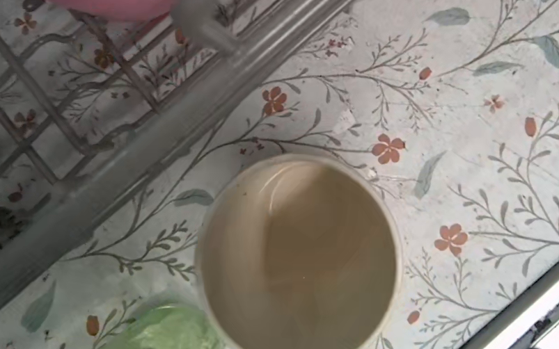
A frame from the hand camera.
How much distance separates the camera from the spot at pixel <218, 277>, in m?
0.203
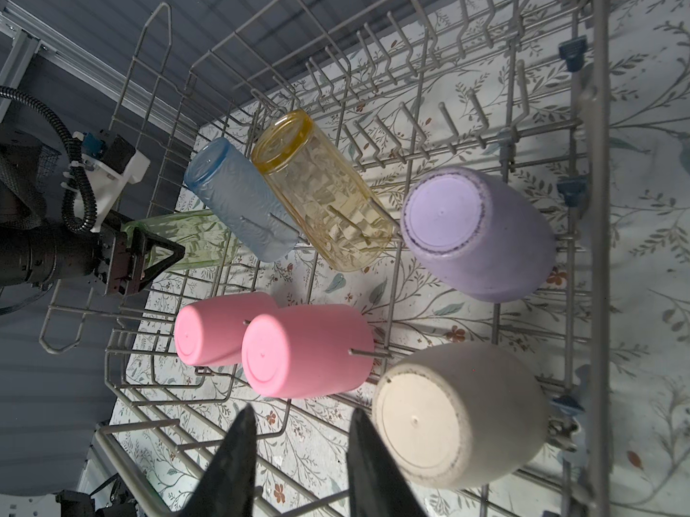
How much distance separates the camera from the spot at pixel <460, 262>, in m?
0.191
